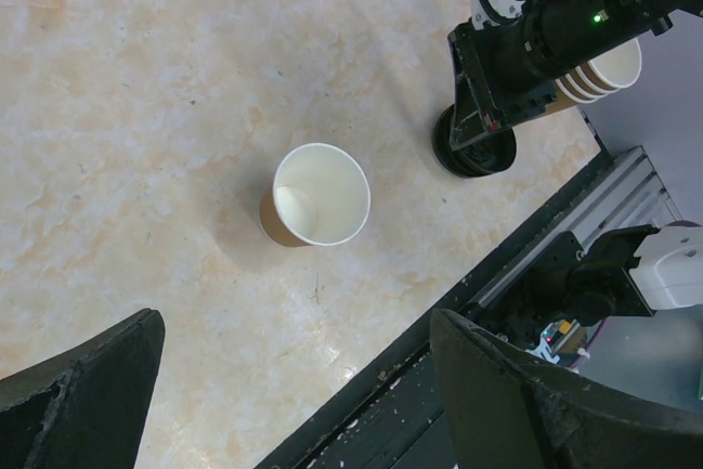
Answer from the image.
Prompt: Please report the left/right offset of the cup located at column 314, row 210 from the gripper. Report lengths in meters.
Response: My estimate is 0.020 metres right.

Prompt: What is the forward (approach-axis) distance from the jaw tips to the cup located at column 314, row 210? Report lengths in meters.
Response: 0.269 metres along the approach axis.

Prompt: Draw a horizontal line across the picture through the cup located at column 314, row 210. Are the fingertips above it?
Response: No.

